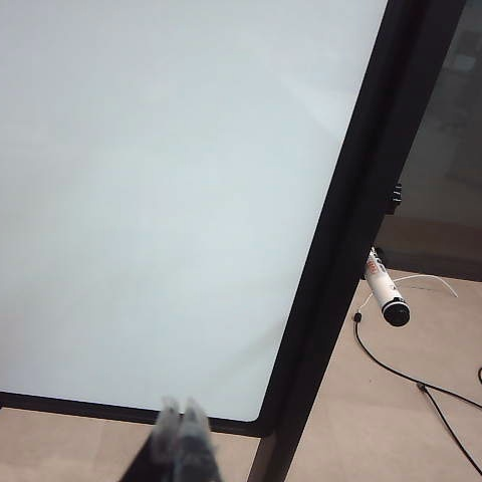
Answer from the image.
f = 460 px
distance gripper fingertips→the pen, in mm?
Approximately 226mm
